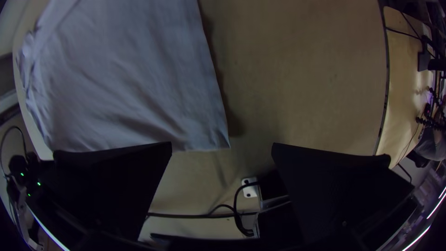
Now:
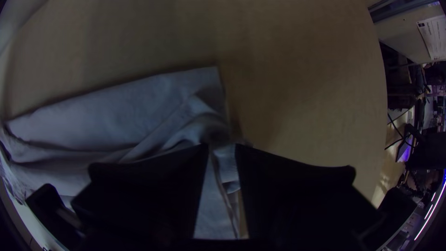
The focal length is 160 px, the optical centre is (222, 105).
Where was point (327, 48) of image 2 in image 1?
out of view
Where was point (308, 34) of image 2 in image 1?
out of view
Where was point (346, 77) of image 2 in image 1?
out of view
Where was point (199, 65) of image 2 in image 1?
out of view
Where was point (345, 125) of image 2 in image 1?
out of view
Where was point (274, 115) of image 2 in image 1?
out of view
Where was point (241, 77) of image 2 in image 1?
out of view
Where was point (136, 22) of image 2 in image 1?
out of view
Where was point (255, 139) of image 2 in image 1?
out of view
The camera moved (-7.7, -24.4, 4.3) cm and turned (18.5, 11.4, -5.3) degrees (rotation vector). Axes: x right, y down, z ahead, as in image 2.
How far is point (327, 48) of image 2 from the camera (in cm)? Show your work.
Same point in image 1: out of view, so can't triangulate
Depth ≈ 15.1 cm
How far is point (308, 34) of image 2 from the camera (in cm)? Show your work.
Same point in image 1: out of view, so can't triangulate
Depth ≈ 14.6 cm
